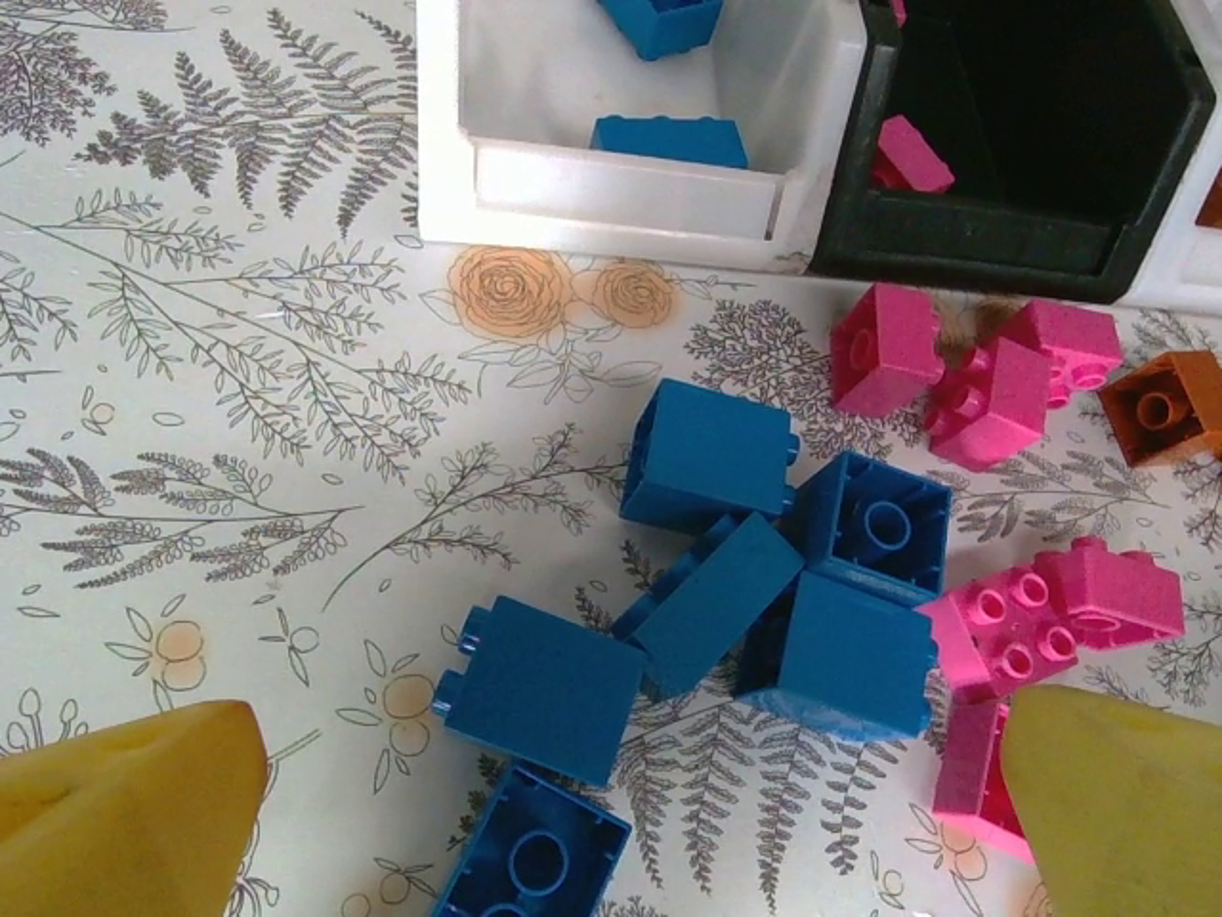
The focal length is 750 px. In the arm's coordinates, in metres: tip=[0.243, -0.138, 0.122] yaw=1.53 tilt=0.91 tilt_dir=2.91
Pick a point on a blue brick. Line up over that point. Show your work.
Blue brick: at (541, 854)
Spot straight below the gripper: (547, 762)
Offset right in the picture ~ 0.002 m
Offset up in the picture ~ -0.019 m
Picture right, in the arm's axes = (cos(yaw), sin(yaw)) = (cos(1.53), sin(1.53)) = (0.041, 0.999)
Picture up, in the arm's axes = (-sin(yaw), cos(yaw)) = (-0.999, 0.041)
Move = offset right * picture right + offset up * picture up = 0.002 * (0.041, 0.999) + (-0.019) * (-0.999, 0.041) = (0.019, 0.001) m
Goal = tip + move = (0.243, -0.138) + (0.019, 0.001) = (0.262, -0.137) m
Distance to move = sqrt(0.019**2 + 0.001**2) = 0.019 m
Lined up before the move (within 0.02 m)? 0.019 < 0.02, so yes
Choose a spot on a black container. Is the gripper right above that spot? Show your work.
Black container: at (1066, 109)
Spot straight below the gripper: (547, 762)
Offset right in the picture ~ 0.187 m
Offset up in the picture ~ 0.225 m
Picture right, in the arm's axes = (cos(yaw), sin(yaw)) = (cos(1.53), sin(1.53)) = (0.041, 0.999)
Picture up, in the arm's axes = (-sin(yaw), cos(yaw)) = (-0.999, 0.041)
Move = offset right * picture right + offset up * picture up = 0.187 * (0.041, 0.999) + 0.225 * (-0.999, 0.041) = (-0.217, 0.196) m
Goal = tip + move = (0.243, -0.138) + (-0.217, 0.196) = (0.026, 0.058) m
Distance to move = sqrt((-0.217)**2 + 0.196**2) = 0.292 m
Lined up (within 0.02 m)? 0.292 >= 0.02, so no
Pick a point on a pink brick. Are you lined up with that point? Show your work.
Pink brick: at (884, 362)
Spot straight below the gripper: (547, 762)
Offset right in the picture ~ 0.099 m
Offset up in the picture ~ 0.111 m
Picture right, in the arm's axes = (cos(yaw), sin(yaw)) = (cos(1.53), sin(1.53)) = (0.041, 0.999)
Picture up, in the arm's axes = (-sin(yaw), cos(yaw)) = (-0.999, 0.041)
Move = offset right * picture right + offset up * picture up = 0.099 * (0.041, 0.999) + 0.111 * (-0.999, 0.041) = (-0.107, 0.103) m
Goal = tip + move = (0.243, -0.138) + (-0.107, 0.103) = (0.136, -0.035) m
Distance to move = sqrt((-0.107)**2 + 0.103**2) = 0.149 m
Lined up (within 0.02 m)? 0.149 >= 0.02, so no
